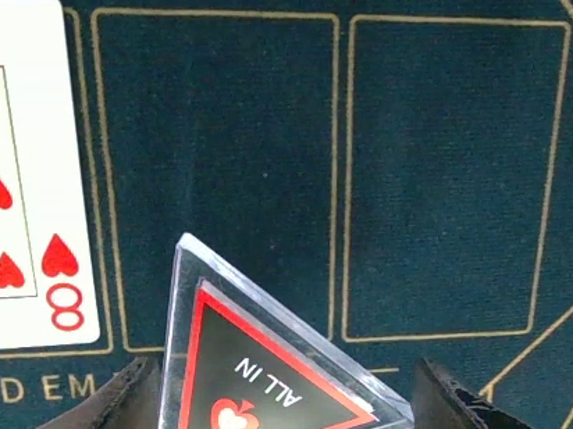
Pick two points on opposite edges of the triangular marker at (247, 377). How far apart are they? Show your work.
True span ≈ 5.8 cm
Opposite edges: (166, 369), (393, 392)
Span in pixels = √((393 − 166)² + (392 − 369)²) = 228 px
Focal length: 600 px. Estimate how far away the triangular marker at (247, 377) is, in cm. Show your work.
Distance from the camera = focal length × true span / span in pixels = 600 × 5.8 / 228 = 15.3 cm
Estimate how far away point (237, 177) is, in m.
0.159
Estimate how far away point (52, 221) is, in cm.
15.5
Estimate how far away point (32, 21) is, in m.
0.140
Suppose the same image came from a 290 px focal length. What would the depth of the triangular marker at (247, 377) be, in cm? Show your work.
Distance from the camera = focal length × true span / span in pixels = 290 × 5.8 / 228 = 7.4 cm
